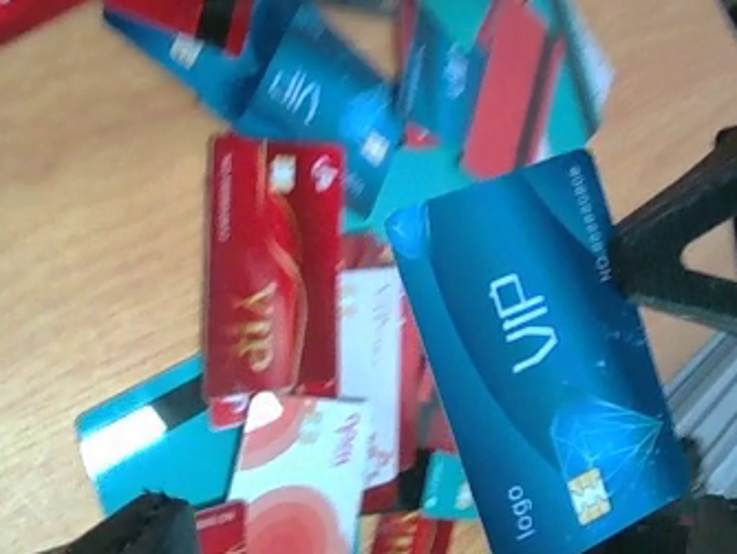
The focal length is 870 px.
Q1. If I'm looking through this camera, how far away is point <590, 396>?
A1. 19.1 cm

Q2. What's the depth to point <14, 504>?
A2. 24.7 cm

Q3. Which is the more distant of point <223, 371> and point <647, 508>?
A3. Point <223, 371>

Q4. What's the depth to point <175, 389>?
A4. 27.9 cm

Q5. How far into the scene is point <58, 358>, counting from the camera?
A5. 25.1 cm

Q6. Checking: how far is point <137, 144> from my camera right now?
A6. 26.0 cm

